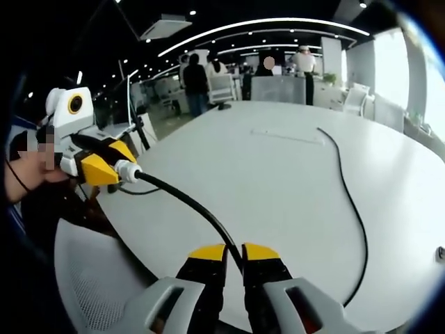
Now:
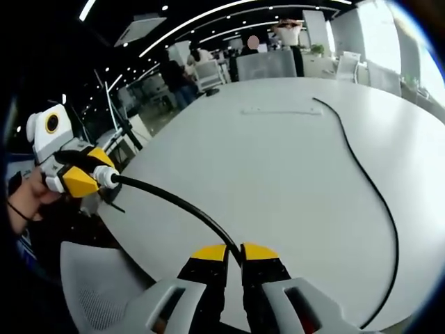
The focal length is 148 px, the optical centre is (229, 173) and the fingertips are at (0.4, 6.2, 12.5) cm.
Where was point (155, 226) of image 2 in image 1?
[159, 223]
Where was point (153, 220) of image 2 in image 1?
[158, 217]
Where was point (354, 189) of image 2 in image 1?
[341, 214]
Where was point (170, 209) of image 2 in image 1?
[175, 209]
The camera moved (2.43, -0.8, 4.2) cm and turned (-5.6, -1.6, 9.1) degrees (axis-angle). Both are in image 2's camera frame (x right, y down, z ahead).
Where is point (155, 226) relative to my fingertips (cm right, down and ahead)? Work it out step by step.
In image 1: (159, 223)
Lens distortion: too large to triangulate
Depth ≈ 28.8 cm
Right of the camera ≈ -16.7 cm
Down from the camera ≈ 12.1 cm
From the fingertips = (right, down, depth) - fingertips = (-16.7, 12.1, 28.8) - (0.4, 6.2, 12.5) = (-17.1, 5.9, 16.3) cm
Would the fingertips close on that exact spot? no
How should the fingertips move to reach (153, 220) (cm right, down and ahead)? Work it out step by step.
In image 1: (158, 217)
Lens distortion: too large to triangulate
Depth ≈ 30.2 cm
Right of the camera ≈ -17.9 cm
Down from the camera ≈ 11.1 cm
From the fingertips = (right, down, depth) - fingertips = (-17.9, 11.1, 30.2) - (0.4, 6.2, 12.5) = (-18.3, 4.9, 17.7) cm
Would the fingertips close on that exact spot? no
